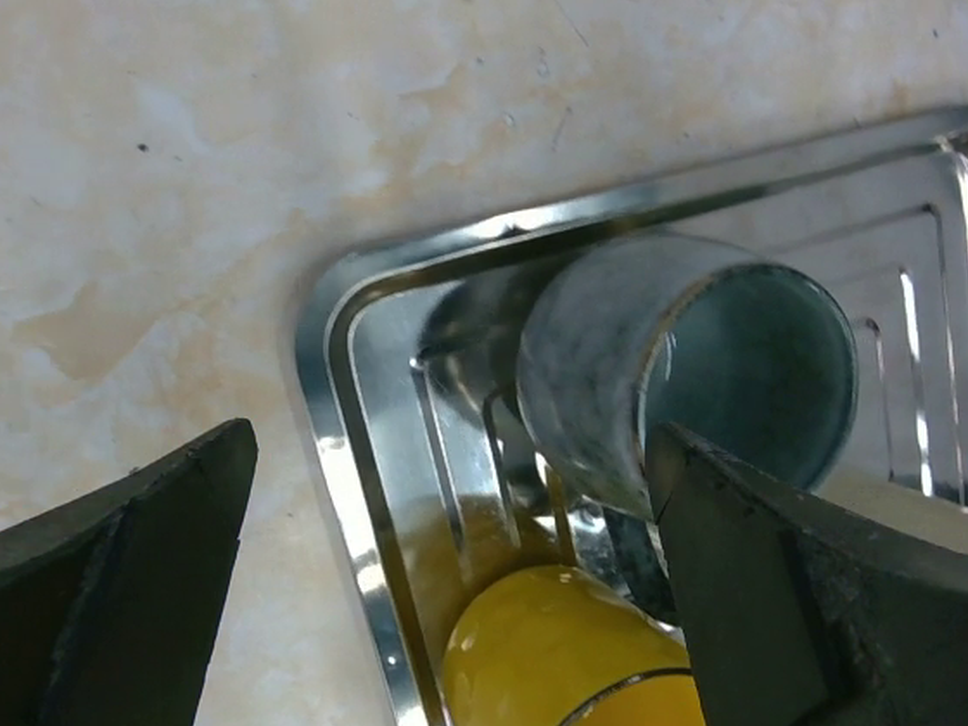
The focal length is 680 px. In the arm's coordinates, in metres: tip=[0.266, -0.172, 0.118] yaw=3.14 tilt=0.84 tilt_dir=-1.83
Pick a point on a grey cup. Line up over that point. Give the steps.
Grey cup: pixel (671, 372)
Spot straight below the gripper: (377, 388)
Gap right in the image ≈ 0.116 m
Gap up in the image ≈ 0.003 m
Image right, in the arm's axes = (cos(yaw), sin(yaw)) = (cos(3.14), sin(3.14)) = (-1.000, 0.002)
Image up, in the arm's axes = (-sin(yaw), cos(yaw)) = (-0.002, -1.000)
Move = gap right × image right + gap up × image up = 0.116 × (-1.000, 0.002) + 0.003 × (-0.002, -1.000) = (-0.116, -0.003) m
New position = tip + move = (0.266, -0.172) + (-0.116, -0.003) = (0.150, -0.175) m
Length of the move = √((-0.116)² + (-0.003)²) = 0.116 m
Already lined up (within 0.02 m)? 0.116 ≥ 0.02, so no
